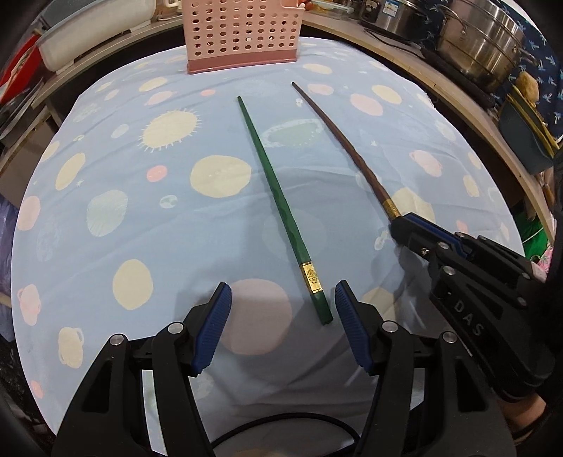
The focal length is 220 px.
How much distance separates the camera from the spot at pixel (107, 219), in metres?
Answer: 0.136 metres
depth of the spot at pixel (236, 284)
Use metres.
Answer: 0.128 metres
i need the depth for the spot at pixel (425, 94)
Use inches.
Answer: 13.0 inches
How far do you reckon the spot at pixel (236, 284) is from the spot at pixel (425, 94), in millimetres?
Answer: 518 millimetres
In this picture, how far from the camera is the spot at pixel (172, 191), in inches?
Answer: 6.0 inches
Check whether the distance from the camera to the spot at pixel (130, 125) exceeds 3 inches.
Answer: Yes
